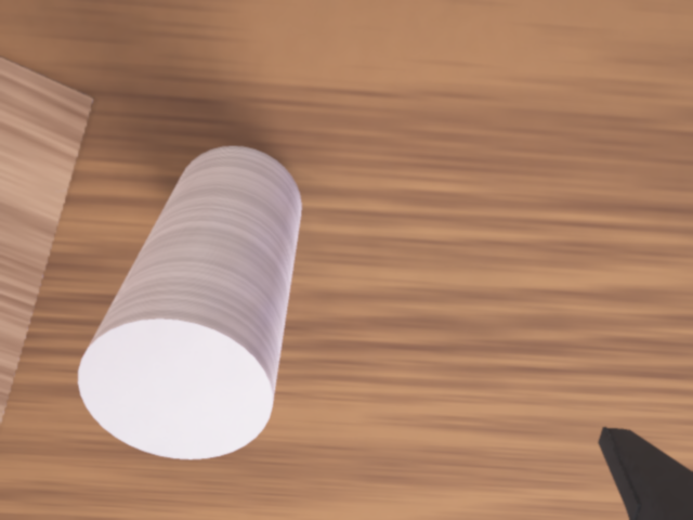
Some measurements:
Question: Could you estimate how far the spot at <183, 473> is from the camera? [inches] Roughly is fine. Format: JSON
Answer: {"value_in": 9}

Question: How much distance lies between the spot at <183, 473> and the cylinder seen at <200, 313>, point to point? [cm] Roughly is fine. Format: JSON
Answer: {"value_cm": 15}

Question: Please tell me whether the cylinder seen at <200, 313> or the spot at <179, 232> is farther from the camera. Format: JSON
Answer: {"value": "spot at <179, 232>"}

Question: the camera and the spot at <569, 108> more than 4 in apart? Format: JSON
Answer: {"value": true}

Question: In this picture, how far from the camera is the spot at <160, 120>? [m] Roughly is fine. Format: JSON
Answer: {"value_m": 0.16}

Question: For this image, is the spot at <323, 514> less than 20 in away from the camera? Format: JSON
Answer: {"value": true}

